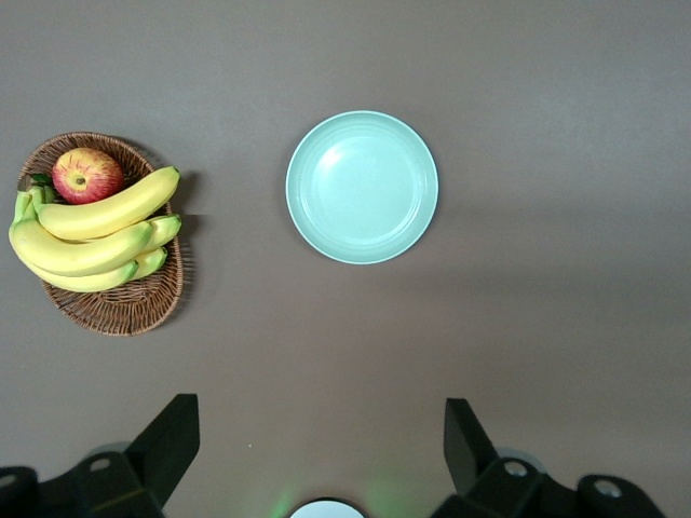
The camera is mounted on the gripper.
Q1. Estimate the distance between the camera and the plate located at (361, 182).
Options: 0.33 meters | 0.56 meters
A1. 0.56 meters

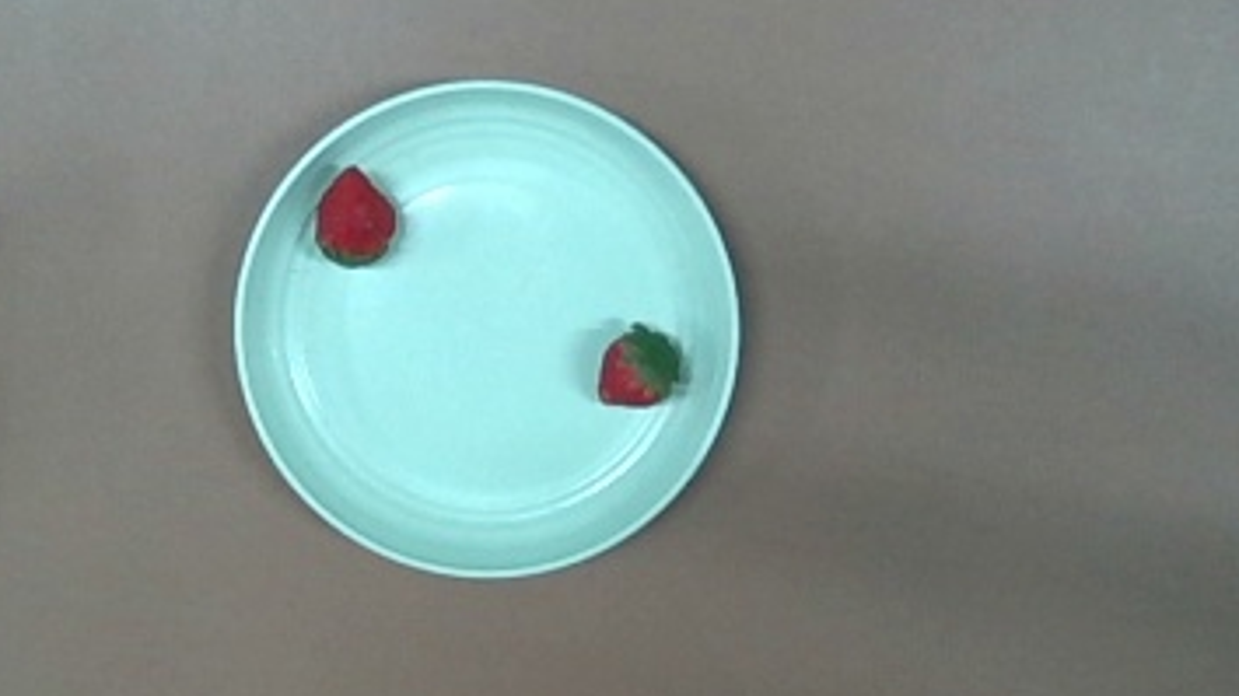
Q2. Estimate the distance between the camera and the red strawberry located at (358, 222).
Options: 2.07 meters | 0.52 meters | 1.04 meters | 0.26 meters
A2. 0.52 meters

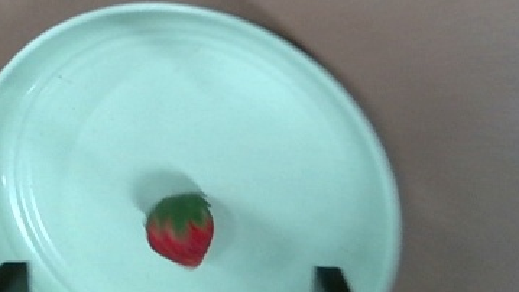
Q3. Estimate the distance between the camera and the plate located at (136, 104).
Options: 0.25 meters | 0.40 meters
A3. 0.25 meters

